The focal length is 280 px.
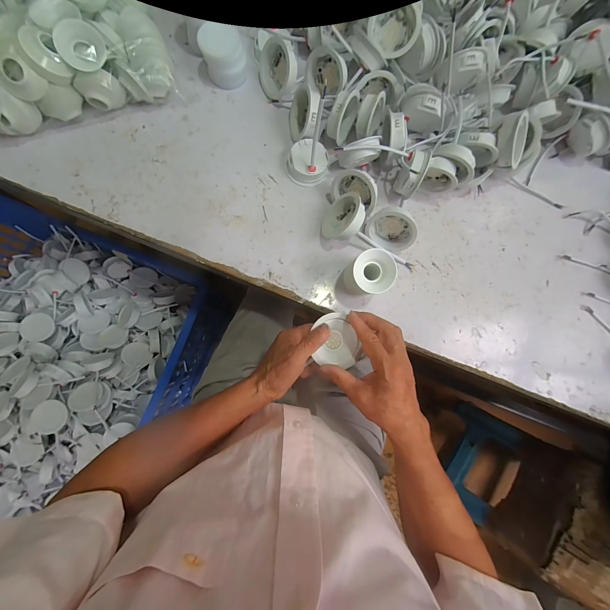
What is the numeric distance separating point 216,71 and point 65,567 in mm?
589

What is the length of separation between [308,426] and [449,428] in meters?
1.053

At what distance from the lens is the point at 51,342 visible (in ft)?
2.375

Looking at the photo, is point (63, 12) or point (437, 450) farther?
point (437, 450)

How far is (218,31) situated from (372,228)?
36.0 cm

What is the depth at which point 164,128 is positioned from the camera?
1.441ft

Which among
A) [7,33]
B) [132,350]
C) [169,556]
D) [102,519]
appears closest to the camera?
[169,556]

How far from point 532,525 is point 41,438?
1.230 m

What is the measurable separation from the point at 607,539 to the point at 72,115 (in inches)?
51.73

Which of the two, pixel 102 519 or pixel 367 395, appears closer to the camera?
pixel 102 519

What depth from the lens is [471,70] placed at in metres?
0.406

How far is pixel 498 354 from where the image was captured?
43.2 cm

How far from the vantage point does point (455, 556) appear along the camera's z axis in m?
0.297

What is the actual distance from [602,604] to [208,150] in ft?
3.952

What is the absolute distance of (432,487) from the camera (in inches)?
12.33

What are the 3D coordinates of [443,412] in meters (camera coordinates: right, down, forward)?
(0.564, 0.440, 1.146)

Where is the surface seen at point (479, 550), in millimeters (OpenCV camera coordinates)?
(193, 272, 311)

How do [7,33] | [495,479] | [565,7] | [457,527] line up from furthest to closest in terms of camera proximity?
[495,479], [565,7], [7,33], [457,527]

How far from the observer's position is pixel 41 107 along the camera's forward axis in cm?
39.4

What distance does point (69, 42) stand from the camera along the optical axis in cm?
36.6

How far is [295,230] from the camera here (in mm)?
433

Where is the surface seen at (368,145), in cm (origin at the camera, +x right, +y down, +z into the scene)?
(8.8, -22.4, 39.2)

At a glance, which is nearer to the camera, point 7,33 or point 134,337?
point 7,33
